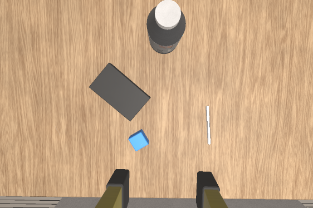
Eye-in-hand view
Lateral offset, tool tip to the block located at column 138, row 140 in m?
0.046m left
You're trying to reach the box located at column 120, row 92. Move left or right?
Left
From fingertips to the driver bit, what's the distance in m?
0.289m
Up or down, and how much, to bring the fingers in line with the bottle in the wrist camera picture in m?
0.135m up
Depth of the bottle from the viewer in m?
0.273m
